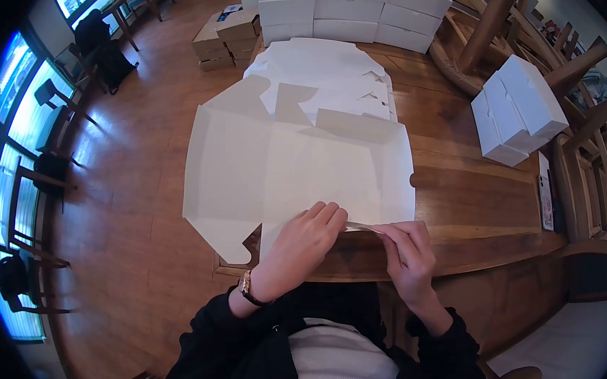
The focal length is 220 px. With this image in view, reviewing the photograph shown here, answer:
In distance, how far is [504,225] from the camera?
1.097 feet

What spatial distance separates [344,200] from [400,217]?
9.3cm

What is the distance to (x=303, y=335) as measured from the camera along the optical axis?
1.048 feet

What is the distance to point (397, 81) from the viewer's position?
44.5cm

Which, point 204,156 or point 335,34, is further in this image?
point 335,34

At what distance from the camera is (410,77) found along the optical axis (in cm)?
45.2

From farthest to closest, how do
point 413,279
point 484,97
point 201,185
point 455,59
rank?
point 455,59 > point 484,97 > point 201,185 > point 413,279

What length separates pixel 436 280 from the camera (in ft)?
1.776

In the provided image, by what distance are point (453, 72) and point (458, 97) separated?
0.067 metres

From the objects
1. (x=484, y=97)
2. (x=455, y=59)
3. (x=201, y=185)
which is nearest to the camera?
(x=201, y=185)

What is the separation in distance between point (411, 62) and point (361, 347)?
0.657 meters

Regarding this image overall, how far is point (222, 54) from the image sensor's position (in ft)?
4.324

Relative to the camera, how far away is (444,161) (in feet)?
1.250

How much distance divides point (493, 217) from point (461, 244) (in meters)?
0.116

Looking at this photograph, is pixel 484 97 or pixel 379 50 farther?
pixel 379 50

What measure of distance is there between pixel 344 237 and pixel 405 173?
137mm

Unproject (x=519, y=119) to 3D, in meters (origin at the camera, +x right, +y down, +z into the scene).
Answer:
(0.421, -0.141, 0.258)

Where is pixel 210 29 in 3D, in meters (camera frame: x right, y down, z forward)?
(-0.687, -1.139, 1.176)

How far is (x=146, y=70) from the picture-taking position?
1.619 metres

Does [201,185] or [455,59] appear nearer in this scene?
[201,185]

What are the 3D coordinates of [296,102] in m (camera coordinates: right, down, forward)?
(-0.012, -0.137, 0.330)

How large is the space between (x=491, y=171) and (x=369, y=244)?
352mm

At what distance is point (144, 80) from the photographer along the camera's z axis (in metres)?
1.553
